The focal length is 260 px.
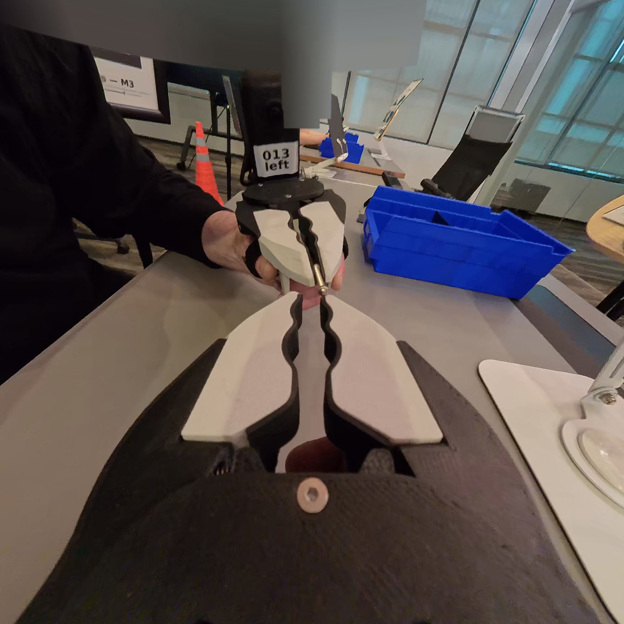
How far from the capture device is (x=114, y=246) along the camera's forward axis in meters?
1.82

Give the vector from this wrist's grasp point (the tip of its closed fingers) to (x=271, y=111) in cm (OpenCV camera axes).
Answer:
(-3.2, -14.7, 5.7)

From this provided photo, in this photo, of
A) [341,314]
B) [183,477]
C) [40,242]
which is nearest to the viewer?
[183,477]

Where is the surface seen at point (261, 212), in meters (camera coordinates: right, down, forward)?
(-0.041, -0.081, 0.211)

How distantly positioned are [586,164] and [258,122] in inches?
253.46

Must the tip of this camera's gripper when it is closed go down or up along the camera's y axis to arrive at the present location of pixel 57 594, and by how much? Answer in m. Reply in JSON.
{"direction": "down", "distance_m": 0.053}

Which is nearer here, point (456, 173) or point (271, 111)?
point (271, 111)

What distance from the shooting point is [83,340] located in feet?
0.81

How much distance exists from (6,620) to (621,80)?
259.83 inches

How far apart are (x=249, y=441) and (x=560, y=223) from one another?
647.8 cm

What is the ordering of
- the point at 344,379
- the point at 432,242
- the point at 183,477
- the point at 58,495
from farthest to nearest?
the point at 432,242
the point at 58,495
the point at 344,379
the point at 183,477

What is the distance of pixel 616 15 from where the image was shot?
10.849 ft

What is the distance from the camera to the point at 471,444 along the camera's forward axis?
6.3cm

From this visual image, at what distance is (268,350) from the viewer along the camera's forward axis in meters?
0.09

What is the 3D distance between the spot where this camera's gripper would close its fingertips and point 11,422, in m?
0.23

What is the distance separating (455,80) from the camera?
3.97 metres

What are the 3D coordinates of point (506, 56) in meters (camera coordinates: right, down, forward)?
(2.805, -3.684, 3.769)

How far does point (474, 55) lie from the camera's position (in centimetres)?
379.6

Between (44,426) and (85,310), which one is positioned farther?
(85,310)

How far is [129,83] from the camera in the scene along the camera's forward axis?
560 millimetres

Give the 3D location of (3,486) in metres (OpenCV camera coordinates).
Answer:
(-0.185, 0.105, 0.157)

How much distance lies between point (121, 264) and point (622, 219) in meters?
2.10

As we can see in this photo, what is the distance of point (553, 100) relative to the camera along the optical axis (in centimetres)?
383.5

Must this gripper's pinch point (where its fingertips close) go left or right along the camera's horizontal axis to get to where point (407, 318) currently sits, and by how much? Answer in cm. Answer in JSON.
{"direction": "right", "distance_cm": 13.3}

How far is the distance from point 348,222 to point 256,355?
61.8 cm

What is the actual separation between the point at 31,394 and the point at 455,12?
576.0 cm

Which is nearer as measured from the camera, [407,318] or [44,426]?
[44,426]
